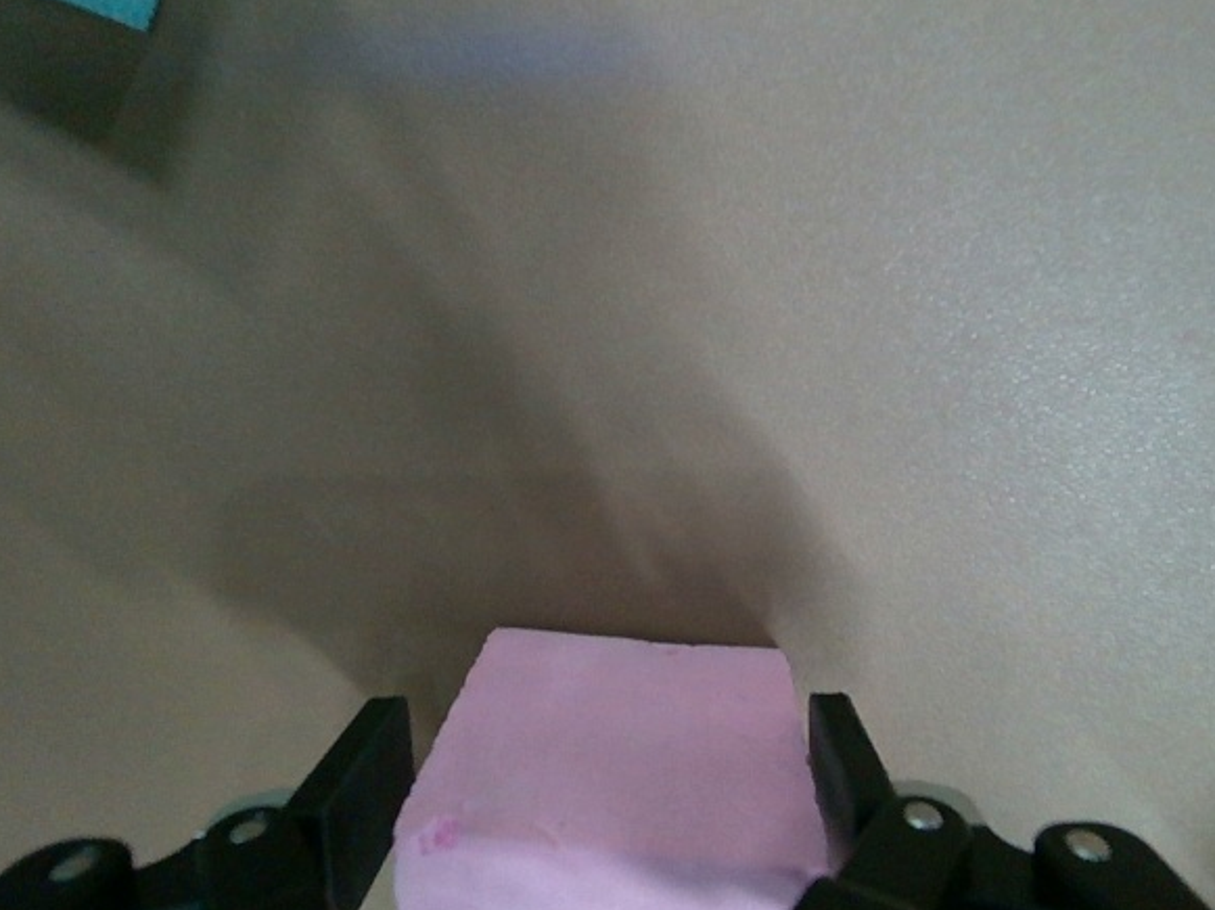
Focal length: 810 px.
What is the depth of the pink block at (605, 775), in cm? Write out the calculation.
Actual size: about 6.3 cm
Endpoints: (419, 775), (810, 775)
Size in pixels = 810 - 419 = 391 px
Distance = focal length * actual size / size in pixels = 810 * 6.3 / 391 = 13.1 cm
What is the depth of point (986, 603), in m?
0.163
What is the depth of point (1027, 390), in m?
0.153
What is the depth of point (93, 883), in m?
0.096
